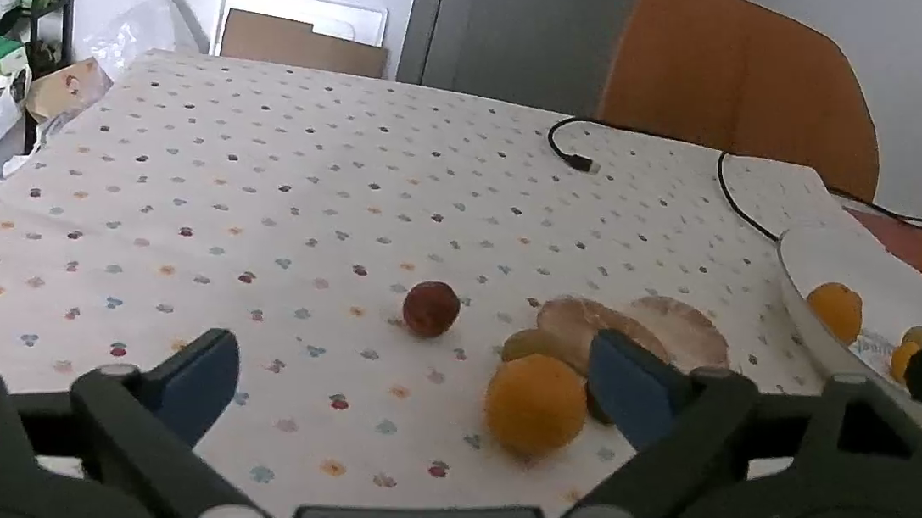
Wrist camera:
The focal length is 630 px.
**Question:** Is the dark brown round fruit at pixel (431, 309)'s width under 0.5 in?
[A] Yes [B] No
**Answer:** [B]

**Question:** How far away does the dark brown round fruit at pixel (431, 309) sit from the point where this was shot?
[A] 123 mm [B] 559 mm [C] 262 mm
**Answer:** [C]

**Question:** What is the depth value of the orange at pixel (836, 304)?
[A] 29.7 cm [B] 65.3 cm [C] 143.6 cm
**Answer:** [A]

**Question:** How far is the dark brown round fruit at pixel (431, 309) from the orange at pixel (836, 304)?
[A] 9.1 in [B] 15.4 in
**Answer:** [A]

